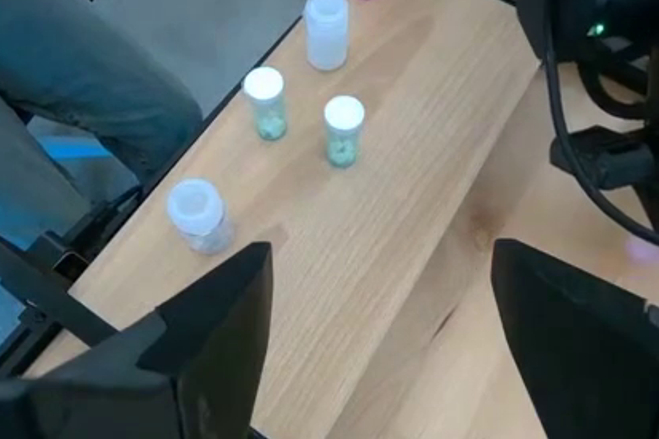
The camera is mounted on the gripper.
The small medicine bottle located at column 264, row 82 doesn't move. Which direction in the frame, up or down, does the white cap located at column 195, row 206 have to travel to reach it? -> up
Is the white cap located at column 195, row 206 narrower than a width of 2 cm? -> no
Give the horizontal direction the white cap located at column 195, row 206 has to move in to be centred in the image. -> right
